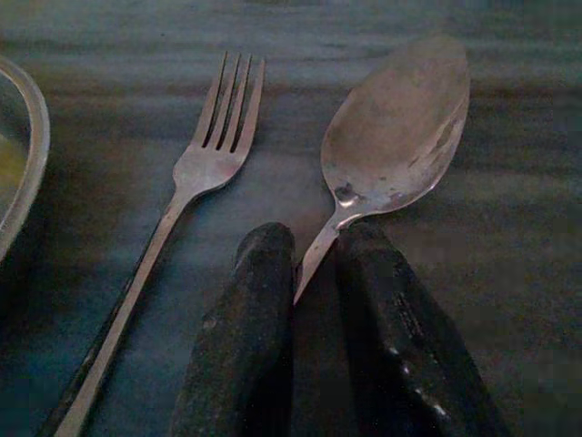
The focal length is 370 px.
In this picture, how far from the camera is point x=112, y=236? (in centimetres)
11.1 cm
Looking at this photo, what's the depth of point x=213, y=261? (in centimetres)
10.4 cm
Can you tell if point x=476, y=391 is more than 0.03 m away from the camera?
yes
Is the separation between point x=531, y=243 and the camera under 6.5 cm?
no
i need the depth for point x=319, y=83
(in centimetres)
13.7 cm
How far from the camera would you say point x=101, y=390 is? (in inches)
3.4 in
